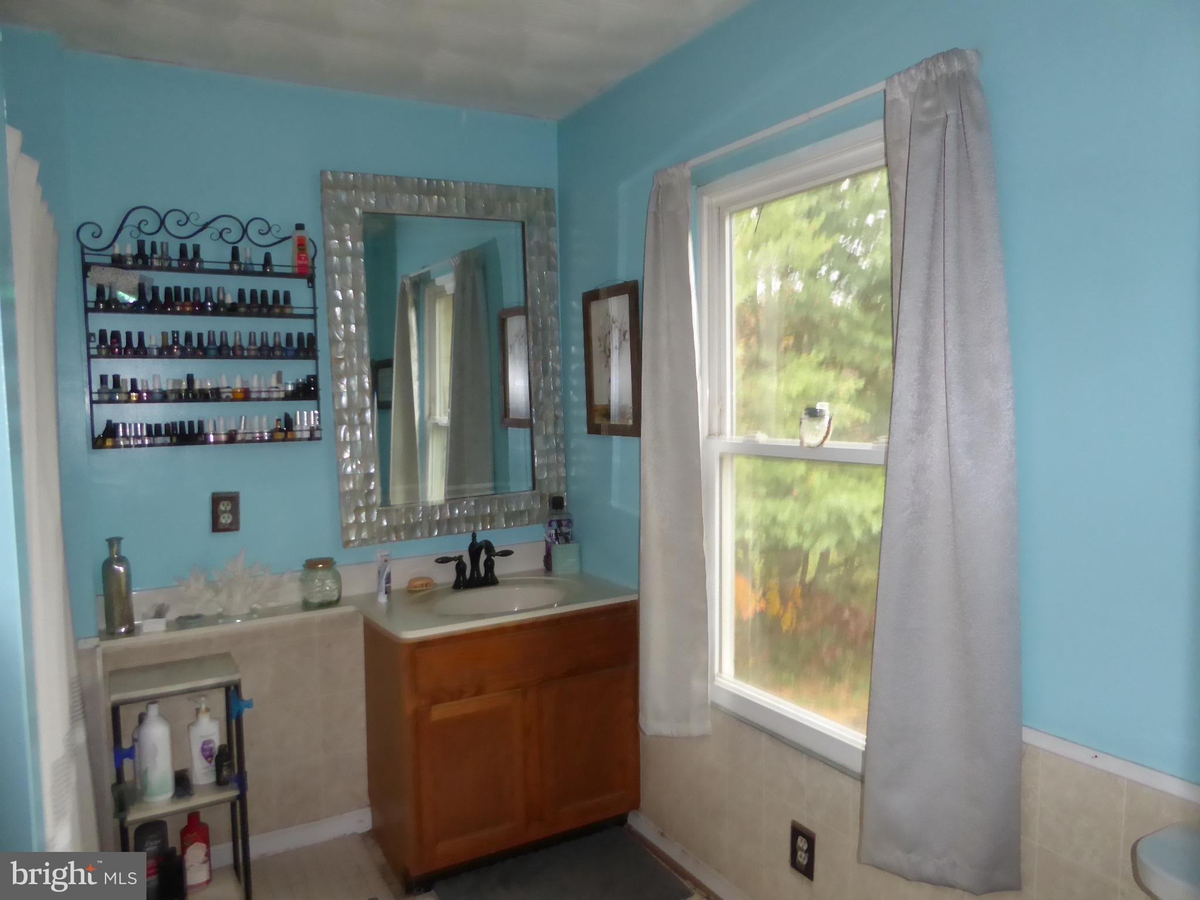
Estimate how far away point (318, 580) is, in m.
2.548
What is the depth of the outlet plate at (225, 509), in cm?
253.7
